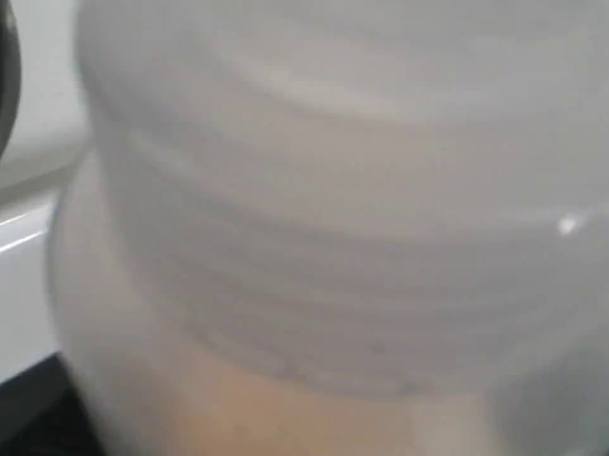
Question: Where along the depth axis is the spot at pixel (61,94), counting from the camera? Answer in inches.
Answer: 10 in

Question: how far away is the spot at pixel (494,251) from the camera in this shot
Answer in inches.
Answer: 11 in

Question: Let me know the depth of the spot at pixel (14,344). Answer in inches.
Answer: 9 in

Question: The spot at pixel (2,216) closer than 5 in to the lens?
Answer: No

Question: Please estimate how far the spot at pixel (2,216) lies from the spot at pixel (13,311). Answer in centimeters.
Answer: 4 cm

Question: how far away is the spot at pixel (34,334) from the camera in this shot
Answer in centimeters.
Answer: 24 cm

